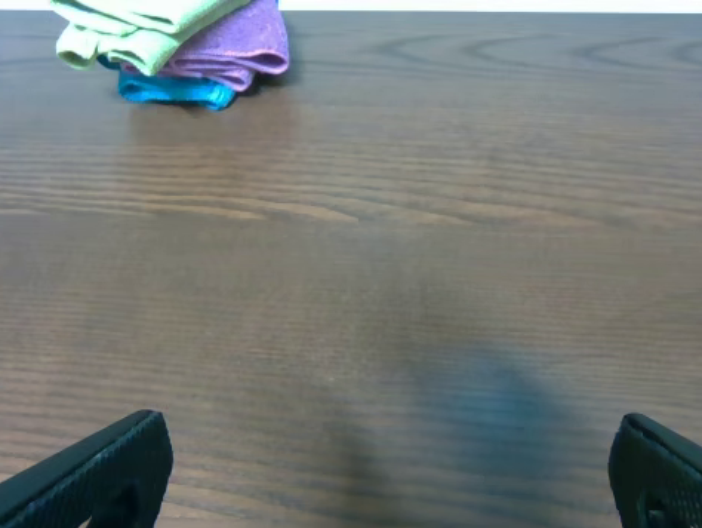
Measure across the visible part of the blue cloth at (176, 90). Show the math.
Actual size: about 9.7 cm
Endpoints: (119, 84), (234, 97)
Size in the image = sqrt((234 - 119)^2 + (97 - 84)^2) = 116 px
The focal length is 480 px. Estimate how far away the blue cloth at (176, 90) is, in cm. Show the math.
Distance from the camera = focal length * actual size / size in the image = 480 * 9.7 / 116 = 40.1 cm
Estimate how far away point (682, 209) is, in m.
0.321
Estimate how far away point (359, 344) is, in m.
0.254
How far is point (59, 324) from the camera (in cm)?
26.4
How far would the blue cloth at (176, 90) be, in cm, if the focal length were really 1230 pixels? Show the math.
Distance from the camera = focal length * actual size / size in the image = 1230 * 9.7 / 116 = 102.9 cm
